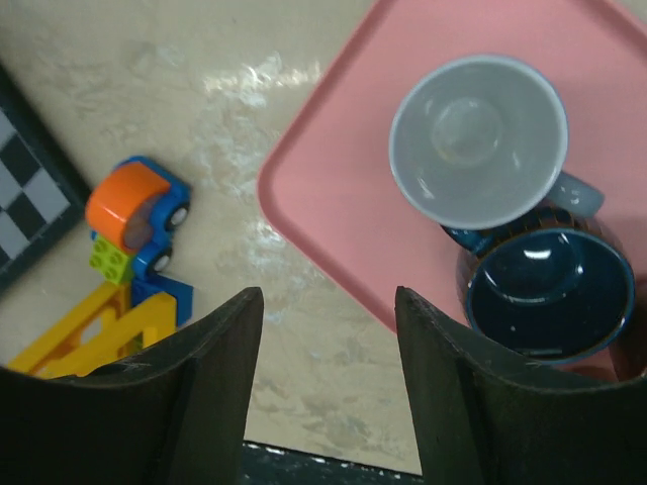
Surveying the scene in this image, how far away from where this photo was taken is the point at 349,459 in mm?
354

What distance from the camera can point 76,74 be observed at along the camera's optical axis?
1.018 feet

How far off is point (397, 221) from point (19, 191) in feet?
1.067

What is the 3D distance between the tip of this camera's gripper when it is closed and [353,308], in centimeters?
15.7

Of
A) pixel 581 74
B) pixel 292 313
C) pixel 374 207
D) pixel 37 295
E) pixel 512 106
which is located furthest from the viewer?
pixel 37 295

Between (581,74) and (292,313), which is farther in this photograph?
(292,313)

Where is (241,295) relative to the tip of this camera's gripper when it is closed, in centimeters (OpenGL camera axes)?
(-2.9, 0.2, 1.6)

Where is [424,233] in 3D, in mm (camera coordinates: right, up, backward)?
(62, 10, -266)

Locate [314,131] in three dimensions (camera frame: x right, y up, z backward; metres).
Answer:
(-0.011, 0.078, -0.266)

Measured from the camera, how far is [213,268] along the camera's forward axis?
0.331 metres

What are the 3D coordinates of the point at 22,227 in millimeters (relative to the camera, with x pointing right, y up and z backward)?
(-279, 19, -355)

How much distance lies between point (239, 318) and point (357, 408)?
0.828 ft

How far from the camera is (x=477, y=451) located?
0.224 ft

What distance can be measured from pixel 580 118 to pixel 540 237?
0.229 feet

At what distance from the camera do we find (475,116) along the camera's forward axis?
0.747 ft

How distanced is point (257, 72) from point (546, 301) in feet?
0.787

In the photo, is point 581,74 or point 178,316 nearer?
point 581,74

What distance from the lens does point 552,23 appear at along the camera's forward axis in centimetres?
20.9

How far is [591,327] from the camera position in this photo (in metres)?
0.206

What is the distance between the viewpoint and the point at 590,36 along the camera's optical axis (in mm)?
206

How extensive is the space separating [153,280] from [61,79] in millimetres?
177

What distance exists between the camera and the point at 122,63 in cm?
29.5

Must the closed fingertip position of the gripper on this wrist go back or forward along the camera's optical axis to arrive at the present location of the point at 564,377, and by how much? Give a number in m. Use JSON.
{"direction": "back", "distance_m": 0.082}

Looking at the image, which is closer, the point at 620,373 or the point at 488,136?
the point at 620,373

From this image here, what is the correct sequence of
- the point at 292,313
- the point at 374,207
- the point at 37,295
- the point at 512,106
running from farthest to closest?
the point at 37,295, the point at 292,313, the point at 374,207, the point at 512,106

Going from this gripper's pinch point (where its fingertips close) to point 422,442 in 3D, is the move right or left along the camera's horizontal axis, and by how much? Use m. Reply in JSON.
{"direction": "right", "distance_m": 0.027}

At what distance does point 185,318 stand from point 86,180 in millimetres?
148
